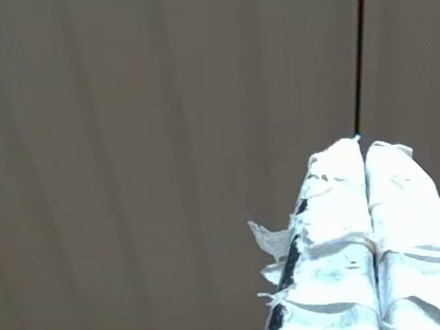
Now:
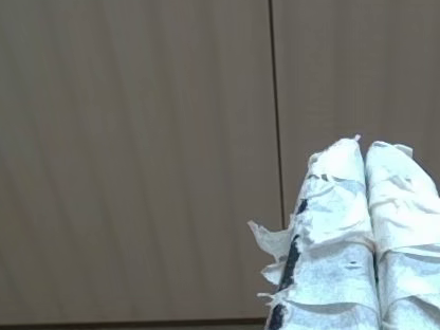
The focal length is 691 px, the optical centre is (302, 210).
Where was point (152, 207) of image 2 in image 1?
out of view
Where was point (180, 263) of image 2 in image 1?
out of view
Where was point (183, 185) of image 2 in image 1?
out of view
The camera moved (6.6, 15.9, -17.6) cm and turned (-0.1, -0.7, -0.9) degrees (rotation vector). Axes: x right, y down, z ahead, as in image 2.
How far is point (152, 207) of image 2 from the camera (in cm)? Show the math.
Same point in image 1: out of view, so can't triangulate
Depth by eye ≈ 75.8 cm
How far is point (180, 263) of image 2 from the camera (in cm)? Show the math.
Same point in image 1: out of view, so can't triangulate
Depth by eye ≈ 82.1 cm
